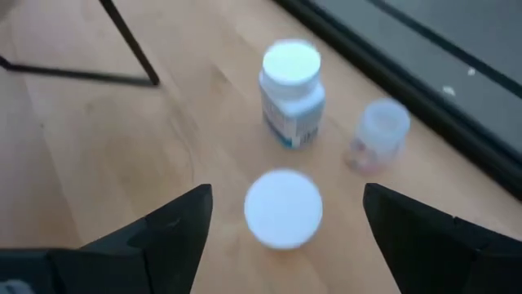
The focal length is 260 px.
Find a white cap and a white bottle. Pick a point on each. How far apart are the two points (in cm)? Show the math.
White cap: at (283, 203), depth ≈ 15.0 cm
White bottle: at (292, 90), depth ≈ 17.3 cm
Difference in the image plane ≈ 7.0 cm
Depth difference = 17.3 - 15.0 = 2.3 cm
Distance = √(difference in the image plane² + depth difference²) = √(7.0² + 2.3²) = 7.4 cm
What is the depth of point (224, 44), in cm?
30.7
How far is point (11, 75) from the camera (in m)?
0.31
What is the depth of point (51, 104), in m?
0.29
